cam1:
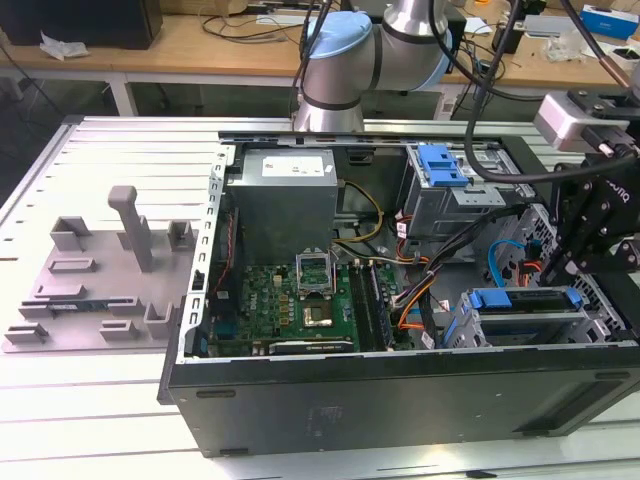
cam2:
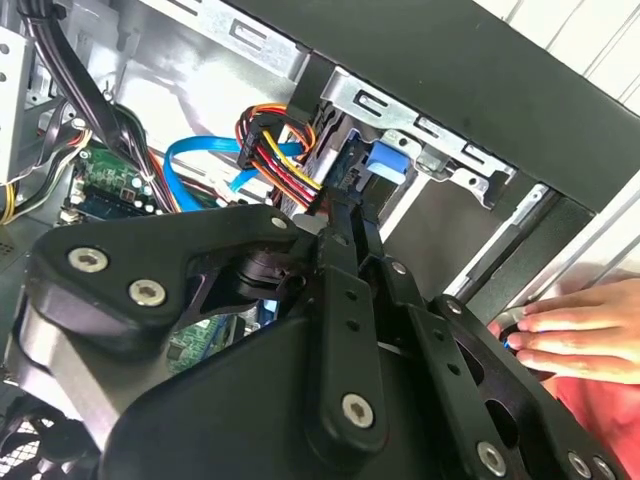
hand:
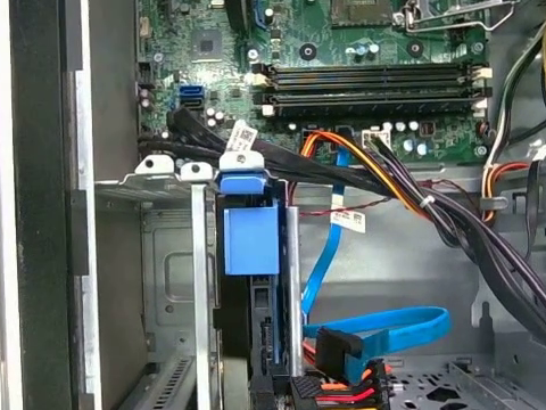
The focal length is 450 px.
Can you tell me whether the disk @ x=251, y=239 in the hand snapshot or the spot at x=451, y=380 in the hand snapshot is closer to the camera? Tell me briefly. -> The nearer one is the disk @ x=251, y=239 in the hand snapshot.
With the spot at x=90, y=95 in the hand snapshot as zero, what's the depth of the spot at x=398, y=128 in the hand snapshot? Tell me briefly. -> Close to 5.7in.
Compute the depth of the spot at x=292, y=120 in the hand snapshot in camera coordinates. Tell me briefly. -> 12.5in from the camera.
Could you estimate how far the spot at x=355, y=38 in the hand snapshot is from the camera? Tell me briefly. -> Roughly 12.8in.
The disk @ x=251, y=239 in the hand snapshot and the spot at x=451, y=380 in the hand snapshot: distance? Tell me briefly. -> That's roughly 8.4in.
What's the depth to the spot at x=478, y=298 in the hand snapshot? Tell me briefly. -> 10.9in from the camera.
